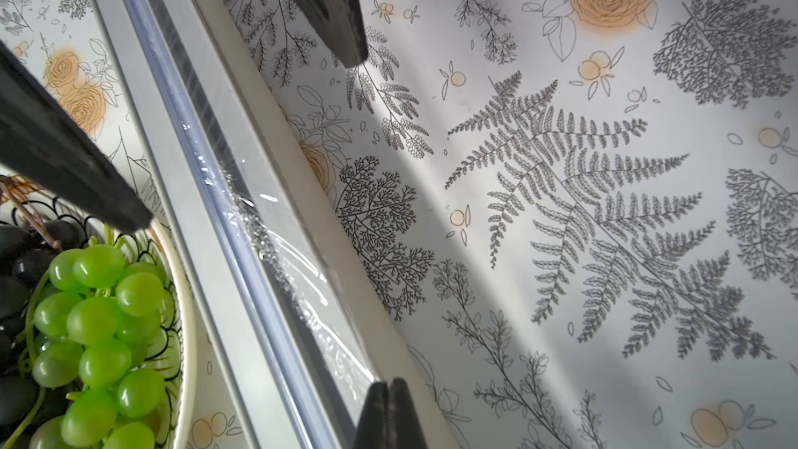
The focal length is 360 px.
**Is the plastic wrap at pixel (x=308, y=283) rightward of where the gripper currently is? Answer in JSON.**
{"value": false}

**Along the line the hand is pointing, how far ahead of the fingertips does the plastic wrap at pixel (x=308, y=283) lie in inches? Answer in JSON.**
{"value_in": 1.6}

